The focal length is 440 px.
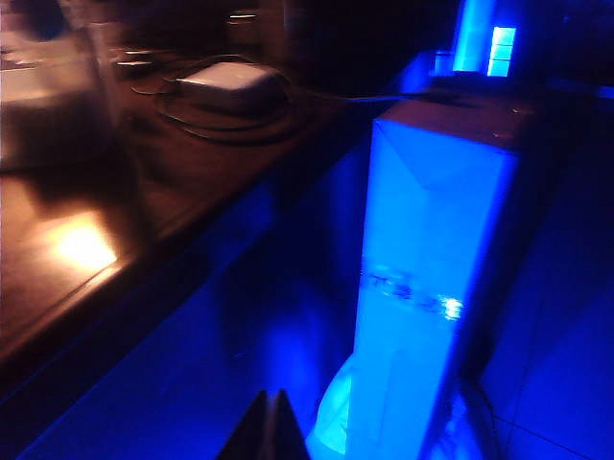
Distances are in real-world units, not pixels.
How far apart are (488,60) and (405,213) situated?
0.42 m

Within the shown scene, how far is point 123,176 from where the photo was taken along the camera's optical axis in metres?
0.38

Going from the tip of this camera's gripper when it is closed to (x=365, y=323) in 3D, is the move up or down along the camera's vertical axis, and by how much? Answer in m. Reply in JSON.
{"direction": "down", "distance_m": 0.079}

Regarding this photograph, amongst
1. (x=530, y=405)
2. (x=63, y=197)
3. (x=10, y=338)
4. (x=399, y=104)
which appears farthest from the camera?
(x=530, y=405)

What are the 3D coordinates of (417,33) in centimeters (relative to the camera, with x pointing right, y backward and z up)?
(18.1, -75.3, 33.6)

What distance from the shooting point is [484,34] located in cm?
67.8

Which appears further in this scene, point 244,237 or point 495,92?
point 495,92

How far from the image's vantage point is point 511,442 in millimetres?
924

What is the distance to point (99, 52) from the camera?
1.371ft

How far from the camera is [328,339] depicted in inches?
35.32

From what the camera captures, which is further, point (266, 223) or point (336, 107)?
point (336, 107)

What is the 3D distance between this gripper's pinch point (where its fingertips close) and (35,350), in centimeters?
20.3

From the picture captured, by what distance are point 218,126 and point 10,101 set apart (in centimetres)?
17.9

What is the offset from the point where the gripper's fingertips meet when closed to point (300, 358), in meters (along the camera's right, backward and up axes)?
(-0.013, -0.704, -0.202)

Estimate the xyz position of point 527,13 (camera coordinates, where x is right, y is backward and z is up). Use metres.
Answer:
(0.327, -0.668, 0.328)

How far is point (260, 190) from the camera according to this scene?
382 mm

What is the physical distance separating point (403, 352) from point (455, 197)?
0.23m

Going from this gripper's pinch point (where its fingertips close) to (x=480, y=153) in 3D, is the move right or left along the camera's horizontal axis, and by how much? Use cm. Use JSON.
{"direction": "right", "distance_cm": 14.3}

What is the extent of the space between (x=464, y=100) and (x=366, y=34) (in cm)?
39.1

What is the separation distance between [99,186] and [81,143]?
57 mm

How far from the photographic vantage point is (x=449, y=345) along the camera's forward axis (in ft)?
1.56

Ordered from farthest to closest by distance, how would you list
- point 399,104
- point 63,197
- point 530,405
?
point 530,405
point 399,104
point 63,197

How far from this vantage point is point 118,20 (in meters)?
0.75

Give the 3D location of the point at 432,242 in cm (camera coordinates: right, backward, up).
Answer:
(11.5, -42.0, -1.4)

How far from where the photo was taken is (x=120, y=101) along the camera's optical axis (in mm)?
488

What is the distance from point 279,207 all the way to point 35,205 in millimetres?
199

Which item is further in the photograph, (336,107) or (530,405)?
(530,405)
